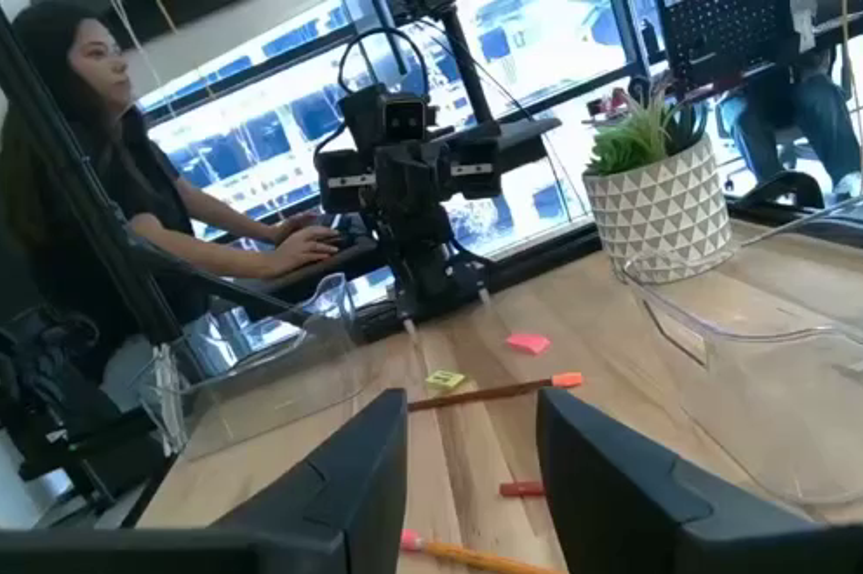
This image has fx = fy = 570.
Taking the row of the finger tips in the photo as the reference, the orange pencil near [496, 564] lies below it.
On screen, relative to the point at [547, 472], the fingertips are higher.
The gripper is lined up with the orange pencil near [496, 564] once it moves 3 cm to the right and 20 cm down.
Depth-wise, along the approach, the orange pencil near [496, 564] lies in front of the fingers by 16 cm.
